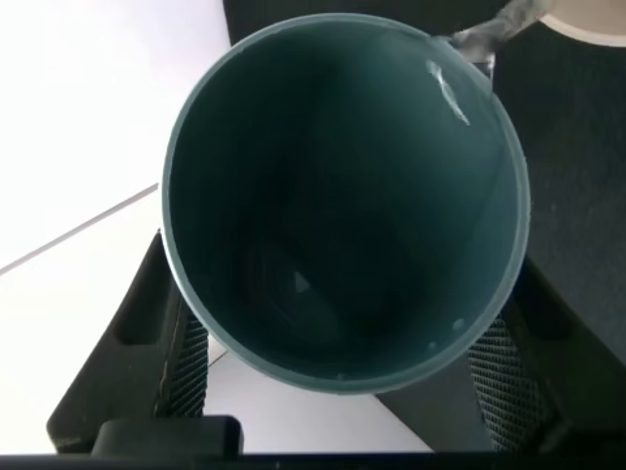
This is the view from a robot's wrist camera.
Which is the more faraway one, the point at (93, 236) or the point at (414, 430)? The point at (414, 430).
The point at (191, 72) or the point at (620, 313), which one's closer? The point at (620, 313).
Does the point at (167, 81) lie beyond 70 cm of the camera? No.
is the point at (39, 319) closer than 20 cm to the camera No.
Checking: how far is the point at (97, 278) from my camera right now? Round it. About 48 cm.
